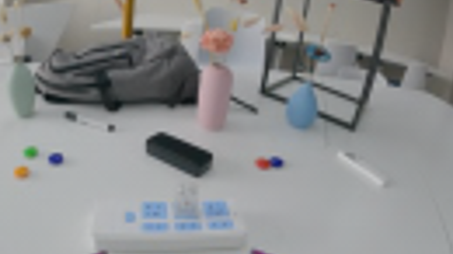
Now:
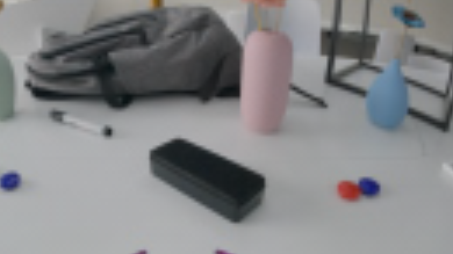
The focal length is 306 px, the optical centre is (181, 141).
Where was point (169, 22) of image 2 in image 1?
[148, 50]
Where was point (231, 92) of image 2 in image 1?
[190, 101]
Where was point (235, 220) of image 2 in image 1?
[196, 176]
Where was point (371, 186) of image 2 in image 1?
[277, 161]
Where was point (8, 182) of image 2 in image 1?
[55, 159]
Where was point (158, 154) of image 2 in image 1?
[151, 142]
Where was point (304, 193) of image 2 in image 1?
[236, 164]
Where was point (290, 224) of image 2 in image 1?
[227, 179]
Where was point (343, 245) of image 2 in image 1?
[257, 190]
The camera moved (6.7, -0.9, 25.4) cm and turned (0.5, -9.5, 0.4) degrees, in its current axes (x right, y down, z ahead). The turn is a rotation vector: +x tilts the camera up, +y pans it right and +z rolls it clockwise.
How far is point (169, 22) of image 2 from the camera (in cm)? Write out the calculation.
Match in image 1: (148, 50)
Lens distortion: too large to triangulate
Estimated depth ≈ 59.1 cm
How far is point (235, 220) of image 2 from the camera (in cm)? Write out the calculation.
Match in image 1: (196, 176)
Lens distortion: small
With the camera's turn undone = (196, 176) rotated by (-0.5, 9.5, -0.4) degrees = (248, 179)
Parallax in y = 179 − 220 = -41 px
Pixels from centre = 179 − 141 = 38 px
Depth = (focal length × move down − pixels from centre × move ahead) / parallax = (306 × (-0.9) − 38 × 25.4) / (-41) = (-275.4 − 965.2) / (-41) = -1240.6 / (-41) = 30.3 cm
